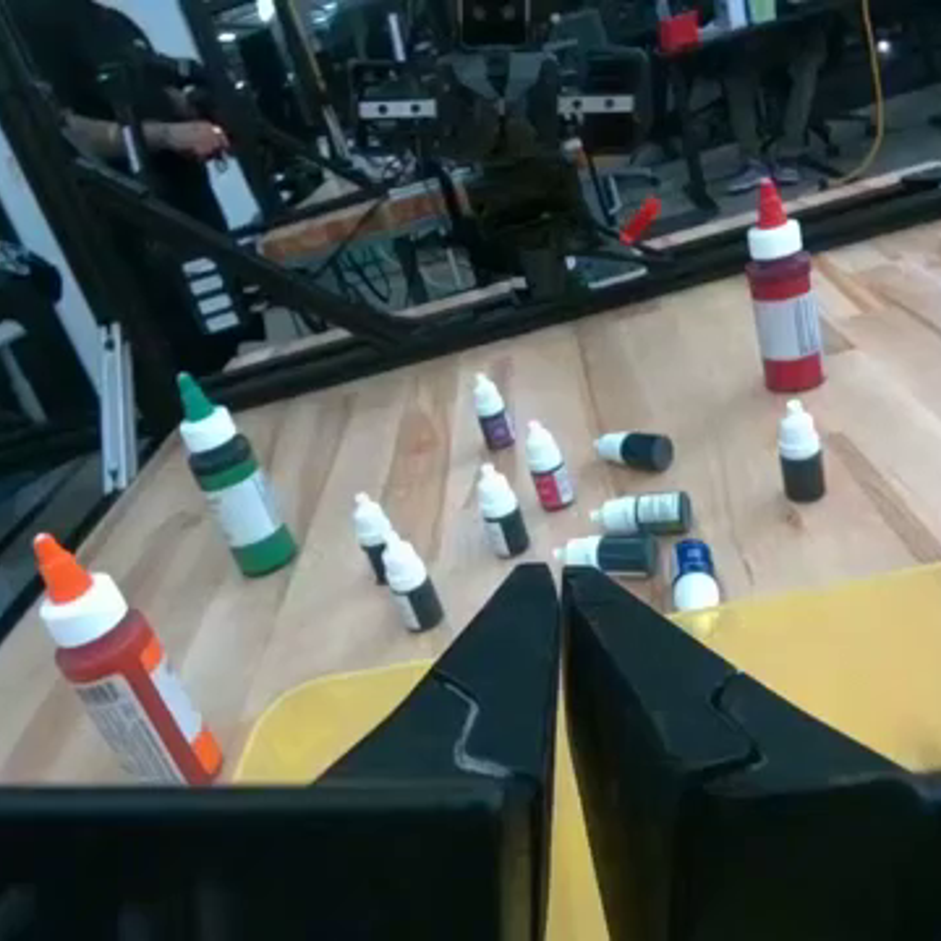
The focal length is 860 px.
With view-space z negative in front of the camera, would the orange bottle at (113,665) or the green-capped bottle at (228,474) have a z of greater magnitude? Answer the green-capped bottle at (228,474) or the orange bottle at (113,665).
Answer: the green-capped bottle
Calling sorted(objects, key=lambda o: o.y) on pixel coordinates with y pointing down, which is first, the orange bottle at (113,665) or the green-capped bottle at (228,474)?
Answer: the green-capped bottle
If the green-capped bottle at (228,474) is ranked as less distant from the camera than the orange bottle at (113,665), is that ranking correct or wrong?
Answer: wrong
